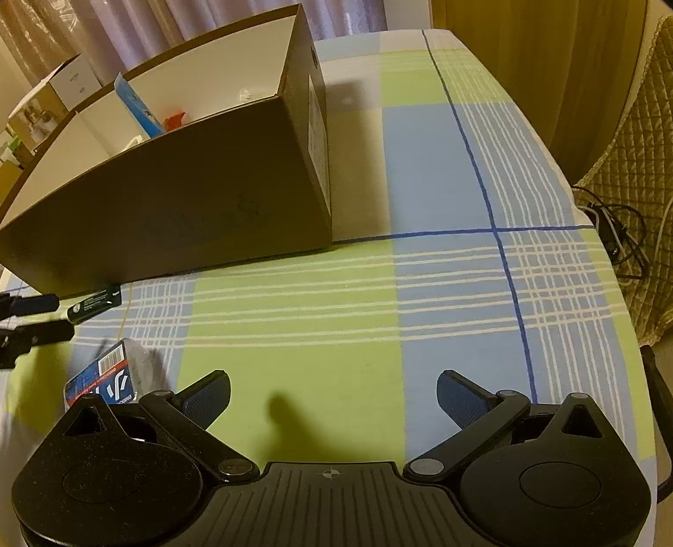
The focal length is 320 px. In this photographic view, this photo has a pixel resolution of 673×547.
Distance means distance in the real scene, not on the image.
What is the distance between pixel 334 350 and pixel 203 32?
59.32 inches

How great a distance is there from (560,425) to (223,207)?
0.623ft

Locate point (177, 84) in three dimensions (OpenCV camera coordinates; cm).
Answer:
(-19.2, -23.5, 31.7)

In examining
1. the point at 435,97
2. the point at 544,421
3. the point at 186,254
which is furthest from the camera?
the point at 435,97

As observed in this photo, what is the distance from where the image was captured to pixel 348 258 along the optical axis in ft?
0.726

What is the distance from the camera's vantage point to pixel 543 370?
15.4cm

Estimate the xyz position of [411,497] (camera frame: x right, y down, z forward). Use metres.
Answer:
(0.013, 0.039, 0.046)

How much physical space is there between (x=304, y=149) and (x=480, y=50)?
54.7cm

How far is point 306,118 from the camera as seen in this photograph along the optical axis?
18.0 cm

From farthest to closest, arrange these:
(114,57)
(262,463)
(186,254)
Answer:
(114,57) → (186,254) → (262,463)

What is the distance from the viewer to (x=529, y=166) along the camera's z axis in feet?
0.767

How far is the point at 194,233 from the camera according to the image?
20.3cm

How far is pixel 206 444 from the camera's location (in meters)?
0.062

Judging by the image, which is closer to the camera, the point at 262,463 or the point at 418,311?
the point at 262,463

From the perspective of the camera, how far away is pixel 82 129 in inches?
12.82

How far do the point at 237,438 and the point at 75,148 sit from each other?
431 mm

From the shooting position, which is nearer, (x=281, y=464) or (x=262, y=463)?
(x=281, y=464)

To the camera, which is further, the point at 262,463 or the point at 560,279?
the point at 560,279

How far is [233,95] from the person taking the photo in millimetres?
346

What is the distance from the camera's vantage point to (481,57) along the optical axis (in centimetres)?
47.4

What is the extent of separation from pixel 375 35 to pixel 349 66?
14.6cm

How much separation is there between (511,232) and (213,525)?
9.17 inches

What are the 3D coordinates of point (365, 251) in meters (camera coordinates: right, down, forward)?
(0.019, -0.015, 0.221)
